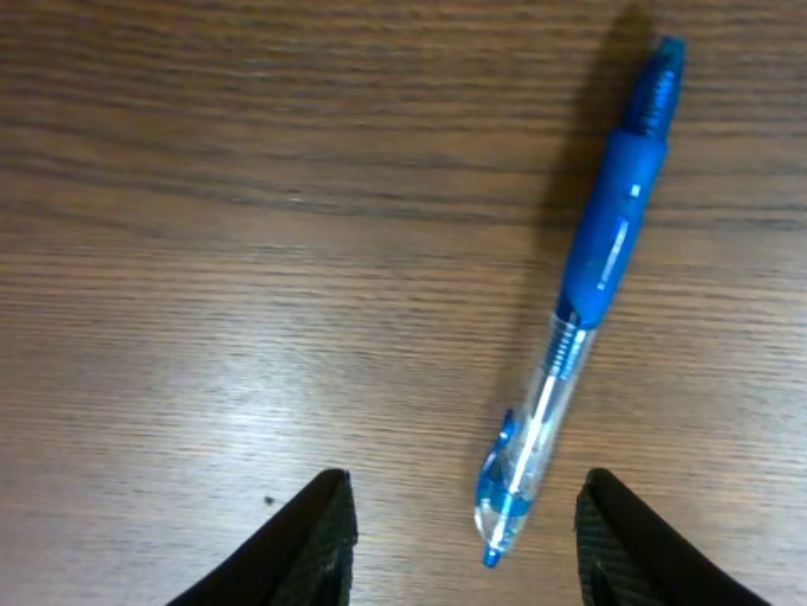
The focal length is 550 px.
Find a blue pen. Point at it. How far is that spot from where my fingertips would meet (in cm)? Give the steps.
Where the fingertips would meet: at (469, 498), depth ≈ 9.5 cm
Blue pen: at (516, 462), depth ≈ 14.3 cm
Forward = object depth - fingertip depth = 14.3 - 9.5 = 4.8 cm
Right of the fingertips ≈ 1.2 cm
Down from the fingertips ≈ 0.7 cm
Straight-line distance = sqrt(forward^2 + right^2 + down^2) = sqrt(4.8^2 + 1.2^2 + 0.7^2) = 5.0 cm
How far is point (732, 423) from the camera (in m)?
0.139
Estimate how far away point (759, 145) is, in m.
0.108
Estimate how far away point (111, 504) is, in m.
0.179
